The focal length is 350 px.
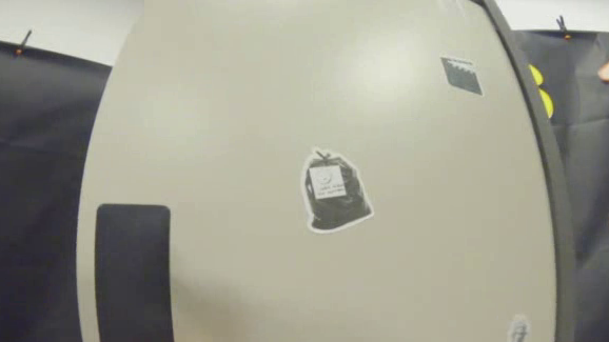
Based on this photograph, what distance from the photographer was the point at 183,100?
6.92 inches

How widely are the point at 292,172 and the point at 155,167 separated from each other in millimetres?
72

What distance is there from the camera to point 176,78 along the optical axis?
17.9cm

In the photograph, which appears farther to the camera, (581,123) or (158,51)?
(581,123)

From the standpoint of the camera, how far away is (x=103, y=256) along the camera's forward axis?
5.34 inches

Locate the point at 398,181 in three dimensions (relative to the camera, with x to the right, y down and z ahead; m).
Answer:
(0.057, 0.006, 0.200)

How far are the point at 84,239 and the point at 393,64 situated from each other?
231 mm

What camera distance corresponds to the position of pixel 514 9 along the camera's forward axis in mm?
891

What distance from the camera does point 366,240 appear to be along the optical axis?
0.181 m

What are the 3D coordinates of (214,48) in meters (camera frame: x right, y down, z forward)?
(-0.056, -0.088, 0.193)

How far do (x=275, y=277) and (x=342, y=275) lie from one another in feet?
0.121

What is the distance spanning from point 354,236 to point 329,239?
0.050 feet

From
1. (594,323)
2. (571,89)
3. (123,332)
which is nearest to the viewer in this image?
(123,332)

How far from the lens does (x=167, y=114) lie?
170mm

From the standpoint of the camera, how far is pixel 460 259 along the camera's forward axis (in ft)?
0.647

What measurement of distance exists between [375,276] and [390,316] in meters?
0.029

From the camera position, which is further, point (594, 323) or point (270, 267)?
point (594, 323)

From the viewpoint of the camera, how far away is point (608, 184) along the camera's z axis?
583mm

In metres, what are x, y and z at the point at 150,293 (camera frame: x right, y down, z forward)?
(-0.074, 0.061, 0.137)

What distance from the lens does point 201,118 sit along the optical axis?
0.176m

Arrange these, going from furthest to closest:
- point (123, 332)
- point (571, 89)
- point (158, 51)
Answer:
point (571, 89), point (158, 51), point (123, 332)

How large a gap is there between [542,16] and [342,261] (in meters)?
1.225

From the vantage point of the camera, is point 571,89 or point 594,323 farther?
point 571,89
